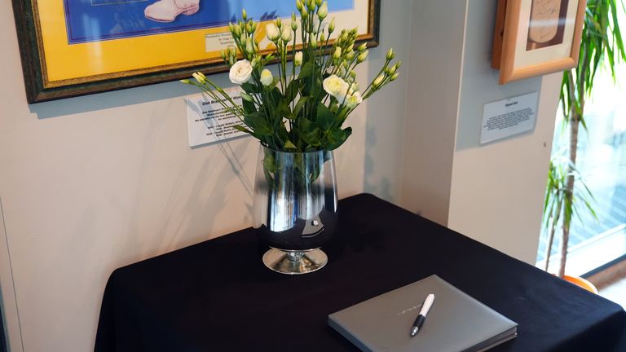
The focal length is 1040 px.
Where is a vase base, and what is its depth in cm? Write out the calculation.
Position in the image: (295, 261)
Opposite edges: (263, 261), (328, 261)
Span in pixels = 328 - 263 = 65 px
True span ≈ 14.6 cm
Distance = focal length · true span / span in pixels = 1040 · 14.6 / 65 = 233.6 cm
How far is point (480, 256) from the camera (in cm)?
242.3
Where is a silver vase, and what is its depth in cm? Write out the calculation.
Position in the image: (295, 208)
Opposite edges: (295, 152), (295, 273)
Span in pixels = 273 - 152 = 121 px
True span ≈ 26.2 cm
Distance = focal length · true span / span in pixels = 1040 · 26.2 / 121 = 225.2 cm
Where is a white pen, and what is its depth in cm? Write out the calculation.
Position in the image: (422, 314)
Opposite edges: (411, 336), (432, 293)
Span in pixels = √((432 - 411)² + (336 - 293)²) = 48 px
True span ≈ 9.8 cm
Distance = focal length · true span / span in pixels = 1040 · 9.8 / 48 = 212.3 cm
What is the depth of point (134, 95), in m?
2.29
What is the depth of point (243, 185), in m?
2.54
